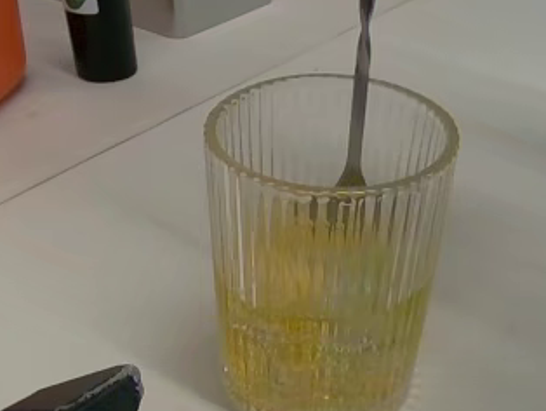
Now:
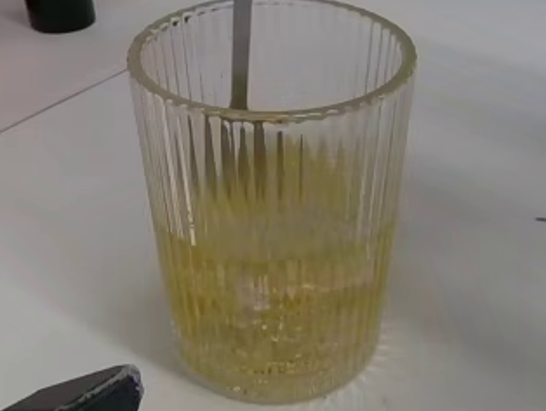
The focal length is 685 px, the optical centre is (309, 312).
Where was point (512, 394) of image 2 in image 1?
out of view
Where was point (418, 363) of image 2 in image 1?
[446, 406]
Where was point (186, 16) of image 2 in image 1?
[253, 92]
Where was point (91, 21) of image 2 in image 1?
[133, 71]
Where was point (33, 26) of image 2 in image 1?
[80, 76]
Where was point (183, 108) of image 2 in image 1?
[256, 182]
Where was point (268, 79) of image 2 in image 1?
[318, 148]
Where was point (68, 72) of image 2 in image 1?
[114, 120]
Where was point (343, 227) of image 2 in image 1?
[387, 286]
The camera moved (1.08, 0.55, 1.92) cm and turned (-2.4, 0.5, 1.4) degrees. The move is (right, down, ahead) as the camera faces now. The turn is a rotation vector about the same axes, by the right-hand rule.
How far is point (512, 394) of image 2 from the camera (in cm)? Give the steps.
In image 1: out of view, so can't triangulate
Estimated depth ≈ 20.4 cm
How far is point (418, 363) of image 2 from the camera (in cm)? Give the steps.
In image 1: (446, 406)
Lens distortion: small
Corrected for the turn = (446, 406) rotated by (2.4, -0.5, -1.4) degrees = (441, 374)
Disparity in x = 441 - 418 = 23 px
Pixels from centre = 441 - 309 = 132 px
Depth = (focal length × move right - pixels from centre × move ahead) / disparity = (685 × 1.08 - 132 × 1.92) / 23 = (739.8 - 253.44) / 23 = 486.36 / 23 = 21.1 cm
